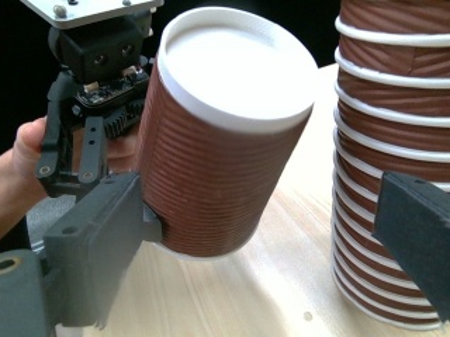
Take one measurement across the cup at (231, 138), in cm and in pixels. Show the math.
Actual size ≈ 6.1 cm
Opposite edges: (143, 115), (289, 154)
Apparent size = √((289 − 143)² + (154 − 115)²) = 151 px
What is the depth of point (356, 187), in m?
0.156
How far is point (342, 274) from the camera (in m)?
0.205
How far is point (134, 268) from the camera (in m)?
0.262
